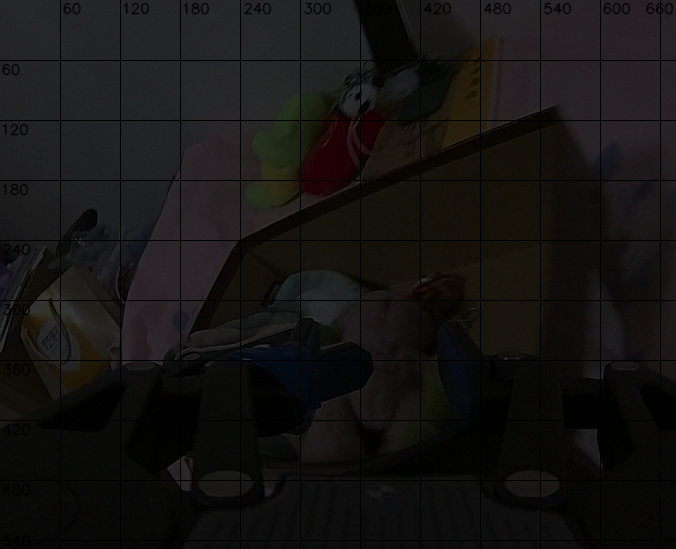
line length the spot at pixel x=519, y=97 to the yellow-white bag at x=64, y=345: 822 mm
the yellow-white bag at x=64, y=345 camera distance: 837 mm
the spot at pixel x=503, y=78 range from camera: 545 mm
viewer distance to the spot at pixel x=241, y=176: 846 mm
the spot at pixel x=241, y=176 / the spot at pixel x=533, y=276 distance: 599 mm
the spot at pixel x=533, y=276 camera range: 354 mm
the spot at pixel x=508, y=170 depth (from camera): 321 mm
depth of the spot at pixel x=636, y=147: 348 mm
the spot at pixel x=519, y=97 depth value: 498 mm
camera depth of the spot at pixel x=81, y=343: 835 mm
